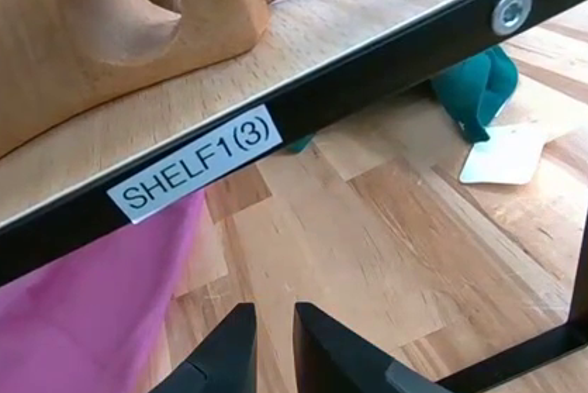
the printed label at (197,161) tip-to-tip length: 3cm.
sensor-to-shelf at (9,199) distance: 9cm.
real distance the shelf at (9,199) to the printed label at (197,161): 4cm.
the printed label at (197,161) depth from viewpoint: 8cm.
